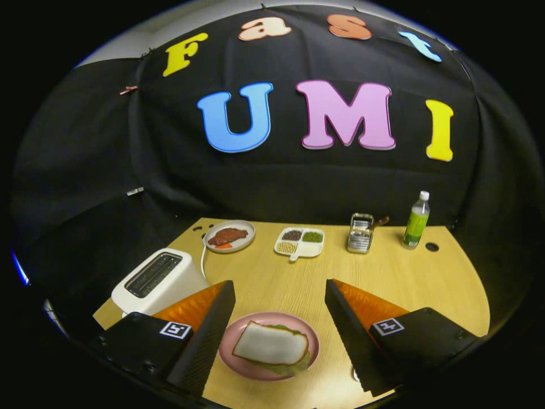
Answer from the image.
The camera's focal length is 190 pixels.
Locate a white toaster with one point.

(158, 280)

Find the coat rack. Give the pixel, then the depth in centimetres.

I can't see the coat rack here.

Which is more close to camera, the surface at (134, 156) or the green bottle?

the green bottle

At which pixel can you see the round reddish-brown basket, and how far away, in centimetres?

No round reddish-brown basket in view, so I can't say.

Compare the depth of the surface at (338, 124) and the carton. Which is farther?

I'd need a view that shows the carton, and this one doesn't.

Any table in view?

yes

